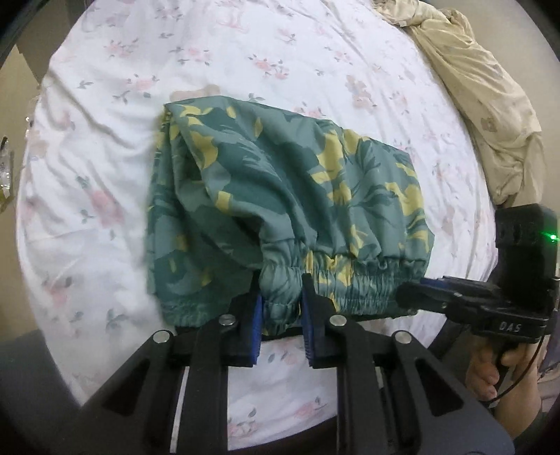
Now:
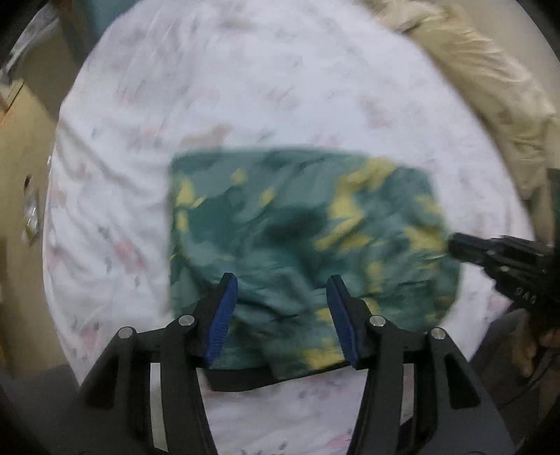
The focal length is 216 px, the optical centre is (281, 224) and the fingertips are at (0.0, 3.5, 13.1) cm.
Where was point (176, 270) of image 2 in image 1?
[151, 221]
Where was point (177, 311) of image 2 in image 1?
[150, 264]
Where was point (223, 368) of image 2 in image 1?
[193, 325]
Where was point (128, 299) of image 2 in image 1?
[102, 252]
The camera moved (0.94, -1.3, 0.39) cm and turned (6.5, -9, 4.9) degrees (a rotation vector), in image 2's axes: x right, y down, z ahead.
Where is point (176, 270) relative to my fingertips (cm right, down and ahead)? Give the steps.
In image 1: (151, 221)
Lens distortion: too large to triangulate
Depth by eye: about 14.7 cm
Right of the camera: about -7.9 cm
Down from the camera: about 3.4 cm
From the fingertips = (right, down, depth) - fingertips = (-7.9, 3.4, 14.7) - (0.0, 3.5, 13.1) = (-7.9, -0.1, 1.6) cm
Between the fingers? no
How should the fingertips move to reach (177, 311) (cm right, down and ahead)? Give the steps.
In image 1: (150, 264)
Lens distortion: significant, but it mostly cancels in the depth
Corrected for the turn = (150, 264) rotated by (-6.5, 9, -4.9) degrees = (194, 295)
Parallax in x = 194 - 177 = 17 px
Pixels from centre = 194 - 281 = -87 px
Depth = (focal length * move right - pixels from centre * move ahead) / parallax = (216 * 0.94 - (-87) * 0.39) / 17 = (203.04 - (-33.93)) / 17 = 236.97 / 17 = 13.9 cm
Right of the camera: about -7.8 cm
Down from the camera: about 6.5 cm
From the fingertips = (right, down, depth) - fingertips = (-7.8, 6.5, 13.9) - (0.0, 3.5, 13.1) = (-7.8, 3.0, 0.8) cm
Between the fingers? no
